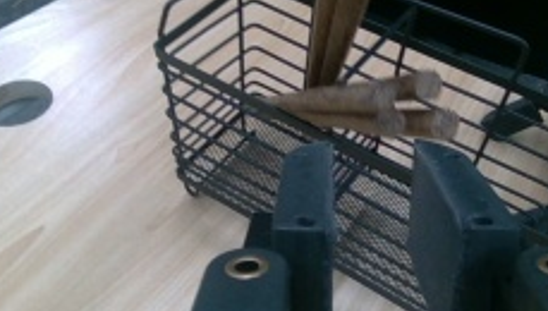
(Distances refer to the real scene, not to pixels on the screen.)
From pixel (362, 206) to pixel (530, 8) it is 94.7 centimeters.
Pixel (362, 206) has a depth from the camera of 34.3 centimeters.
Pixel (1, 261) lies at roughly 31.4 centimeters from the camera.
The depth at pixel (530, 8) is 107.1 centimeters.
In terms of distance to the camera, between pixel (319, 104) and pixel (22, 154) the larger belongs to pixel (22, 154).
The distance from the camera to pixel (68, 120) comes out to 39.1 centimeters.
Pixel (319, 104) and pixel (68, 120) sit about 26.7 centimeters from each other.
